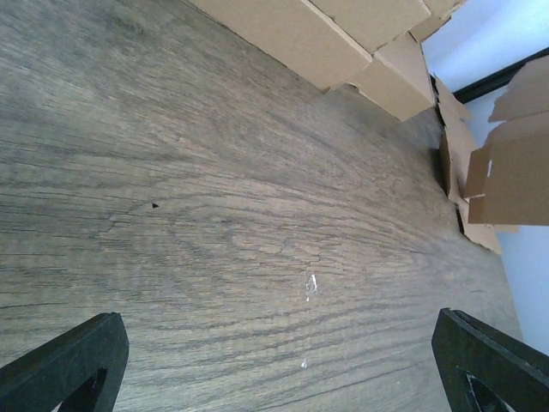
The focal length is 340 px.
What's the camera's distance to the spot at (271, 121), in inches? 11.6 in
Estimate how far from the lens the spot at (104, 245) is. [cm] 17.1 cm
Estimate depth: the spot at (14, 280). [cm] 14.2 cm
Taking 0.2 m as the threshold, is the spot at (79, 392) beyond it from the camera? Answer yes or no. No
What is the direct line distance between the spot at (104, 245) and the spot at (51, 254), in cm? 2.4 cm
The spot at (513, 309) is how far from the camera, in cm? 65.9 cm
